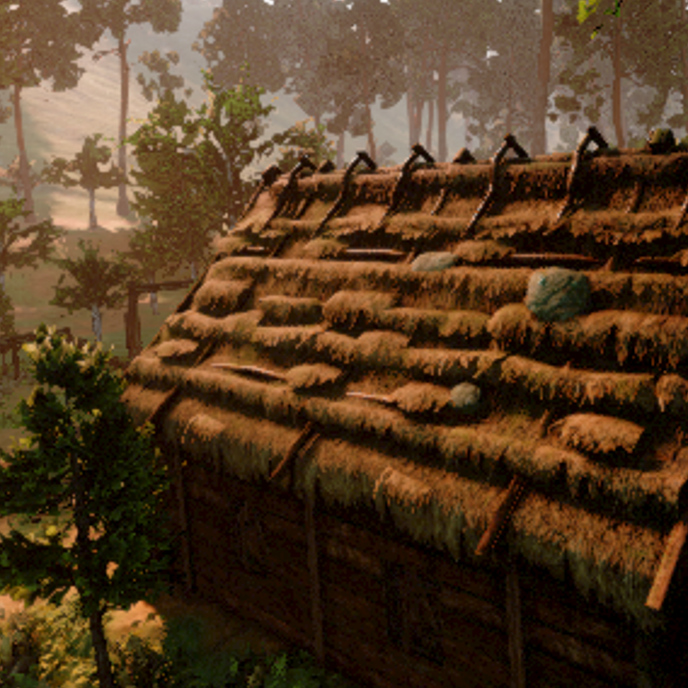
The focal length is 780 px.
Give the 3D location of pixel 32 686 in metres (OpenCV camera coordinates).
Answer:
(-5.20, 5.76, 15.48)

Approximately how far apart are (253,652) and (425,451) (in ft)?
18.4

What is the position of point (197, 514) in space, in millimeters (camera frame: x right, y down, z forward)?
(-2613, 3080, 15839)

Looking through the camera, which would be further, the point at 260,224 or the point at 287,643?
the point at 260,224

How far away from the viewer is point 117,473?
1318cm

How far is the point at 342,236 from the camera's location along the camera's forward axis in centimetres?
1528

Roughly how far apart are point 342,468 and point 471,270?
3549 millimetres

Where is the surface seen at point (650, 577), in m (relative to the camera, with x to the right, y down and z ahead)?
(3.13, 2.34, 7.88)

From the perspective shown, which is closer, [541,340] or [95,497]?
[541,340]

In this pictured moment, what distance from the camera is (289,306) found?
14788 mm

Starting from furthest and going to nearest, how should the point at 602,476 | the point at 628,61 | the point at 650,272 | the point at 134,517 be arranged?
1. the point at 628,61
2. the point at 134,517
3. the point at 650,272
4. the point at 602,476

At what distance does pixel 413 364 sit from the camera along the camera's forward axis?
11745mm

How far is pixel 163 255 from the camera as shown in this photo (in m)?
47.5

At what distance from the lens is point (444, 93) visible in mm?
74903

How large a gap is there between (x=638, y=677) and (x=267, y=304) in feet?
30.5

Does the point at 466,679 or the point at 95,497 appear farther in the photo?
the point at 95,497

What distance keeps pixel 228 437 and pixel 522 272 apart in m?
5.70

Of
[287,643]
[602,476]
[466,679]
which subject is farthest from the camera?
[287,643]

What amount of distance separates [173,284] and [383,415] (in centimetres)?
2789

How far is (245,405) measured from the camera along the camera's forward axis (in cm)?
1405

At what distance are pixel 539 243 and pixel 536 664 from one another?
18.8ft

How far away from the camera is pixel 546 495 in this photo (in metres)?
9.18

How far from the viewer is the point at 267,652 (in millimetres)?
14213
